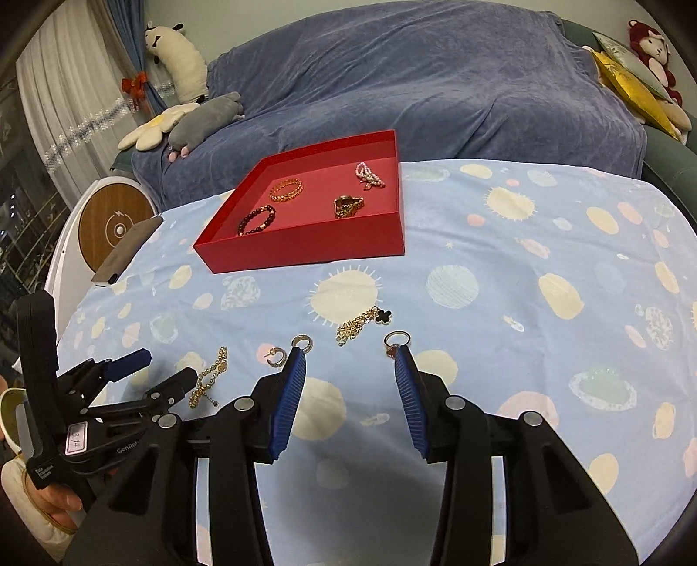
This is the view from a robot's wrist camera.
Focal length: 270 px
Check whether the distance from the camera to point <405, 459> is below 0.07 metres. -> no
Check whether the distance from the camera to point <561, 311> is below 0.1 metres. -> no
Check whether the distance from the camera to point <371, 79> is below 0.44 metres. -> no
